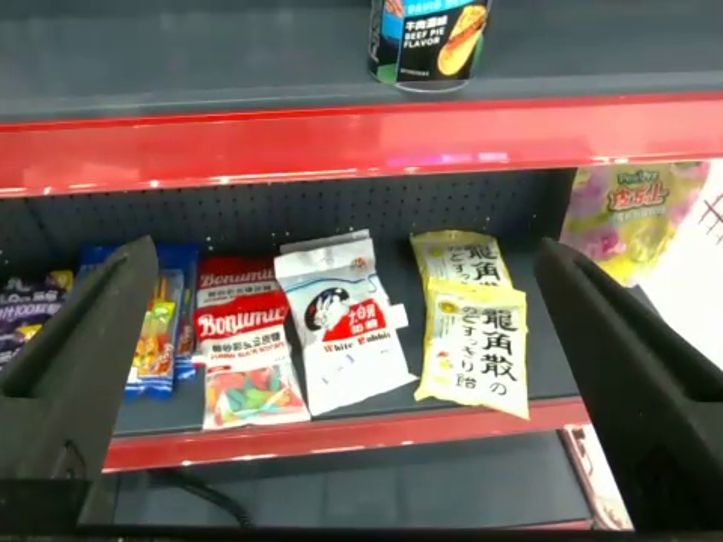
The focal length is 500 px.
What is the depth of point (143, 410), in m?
0.60
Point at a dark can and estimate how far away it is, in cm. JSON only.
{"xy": [431, 42], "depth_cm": 26.7}
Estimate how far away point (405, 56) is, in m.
0.28
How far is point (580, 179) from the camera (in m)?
0.68
